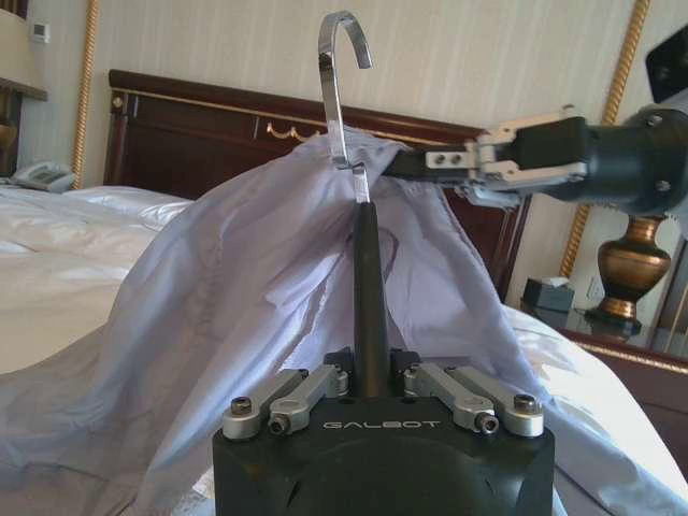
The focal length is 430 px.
range offset point <62, 109> behind point <586, 263> = 45 centimetres
point <524, 268> depth from viewpoint = 171 centimetres
depth reading for point <204, 86> = 187 centimetres
measured depth of point <618, 104> = 159 centimetres
estimated depth of point <255, 112> = 184 centimetres
